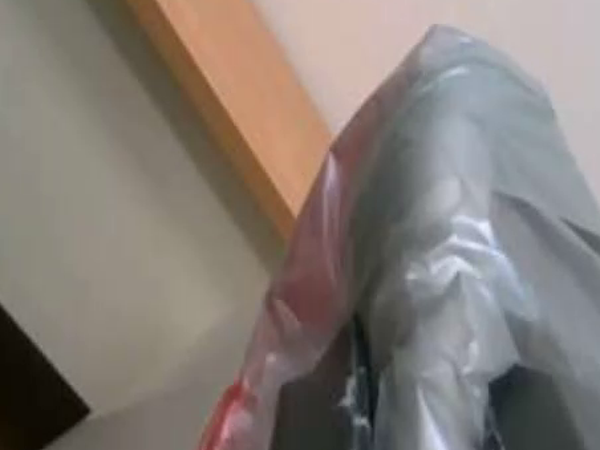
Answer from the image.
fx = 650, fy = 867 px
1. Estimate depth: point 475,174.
Looks like 0.132 meters.
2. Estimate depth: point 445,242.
Looks like 0.123 meters.
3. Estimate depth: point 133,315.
Looks like 0.403 meters.
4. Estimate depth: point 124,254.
Looks like 0.392 meters.
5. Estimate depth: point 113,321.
Looks like 0.403 meters.
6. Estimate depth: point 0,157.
Looks like 0.375 meters.
